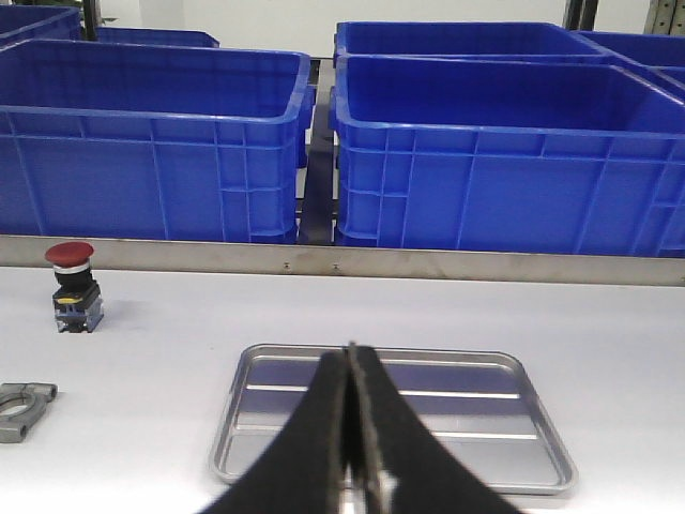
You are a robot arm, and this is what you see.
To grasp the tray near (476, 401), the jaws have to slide right.
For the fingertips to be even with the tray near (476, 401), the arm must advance twenty-five centimetres.
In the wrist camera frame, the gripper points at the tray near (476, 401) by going down.
